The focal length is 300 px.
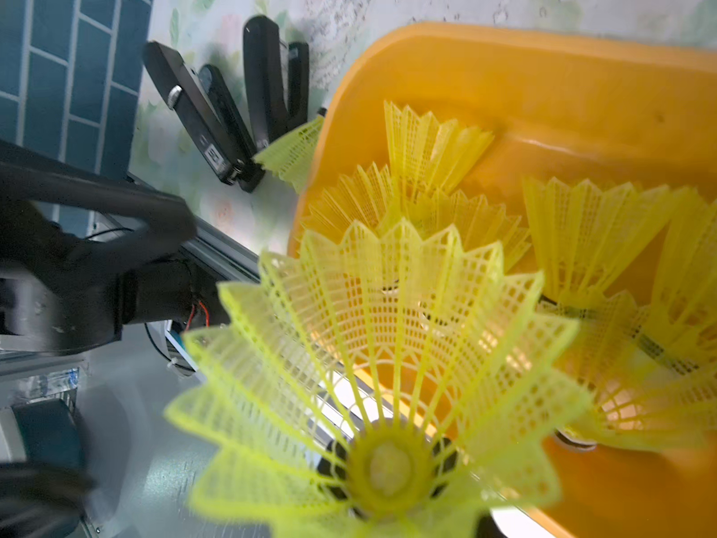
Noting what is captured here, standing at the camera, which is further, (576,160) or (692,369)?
(576,160)

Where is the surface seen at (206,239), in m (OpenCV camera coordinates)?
(-0.174, -0.031, 0.368)

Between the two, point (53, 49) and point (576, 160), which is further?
point (53, 49)

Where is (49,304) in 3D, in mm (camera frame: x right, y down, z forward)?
(-237, 26, 253)

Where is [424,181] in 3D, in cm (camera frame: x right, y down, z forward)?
(3.9, -4.7, 17.3)

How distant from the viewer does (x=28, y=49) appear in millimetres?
435

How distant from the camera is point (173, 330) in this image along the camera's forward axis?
41.1 cm

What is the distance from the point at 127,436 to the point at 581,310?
0.620m

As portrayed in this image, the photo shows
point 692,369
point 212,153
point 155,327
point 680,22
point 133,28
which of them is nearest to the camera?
point 692,369

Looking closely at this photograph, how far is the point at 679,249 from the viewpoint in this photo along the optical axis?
0.112 meters

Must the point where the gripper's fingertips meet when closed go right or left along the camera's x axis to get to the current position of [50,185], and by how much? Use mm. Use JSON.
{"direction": "left", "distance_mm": 120}

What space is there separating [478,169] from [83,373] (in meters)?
0.743

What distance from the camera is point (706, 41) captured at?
13.4 centimetres

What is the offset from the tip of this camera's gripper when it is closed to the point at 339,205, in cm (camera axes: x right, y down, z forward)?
(-1.9, -9.0, 9.7)

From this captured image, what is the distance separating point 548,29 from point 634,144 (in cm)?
8.5

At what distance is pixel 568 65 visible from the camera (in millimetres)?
115

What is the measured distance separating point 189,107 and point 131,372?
383mm

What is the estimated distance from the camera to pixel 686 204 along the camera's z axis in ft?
0.348

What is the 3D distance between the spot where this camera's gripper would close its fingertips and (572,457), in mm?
119

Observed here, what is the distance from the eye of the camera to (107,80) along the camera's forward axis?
496 millimetres

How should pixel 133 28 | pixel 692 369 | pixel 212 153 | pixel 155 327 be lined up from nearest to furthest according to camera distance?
1. pixel 692 369
2. pixel 212 153
3. pixel 155 327
4. pixel 133 28

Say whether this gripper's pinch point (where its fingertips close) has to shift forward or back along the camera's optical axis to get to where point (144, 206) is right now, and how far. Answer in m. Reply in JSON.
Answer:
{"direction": "forward", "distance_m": 0.038}

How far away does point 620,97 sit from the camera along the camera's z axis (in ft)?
0.380

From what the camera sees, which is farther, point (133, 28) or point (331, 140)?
point (133, 28)

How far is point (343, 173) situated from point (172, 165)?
0.325 m

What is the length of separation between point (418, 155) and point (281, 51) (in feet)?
0.596

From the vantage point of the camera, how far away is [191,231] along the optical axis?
0.146m
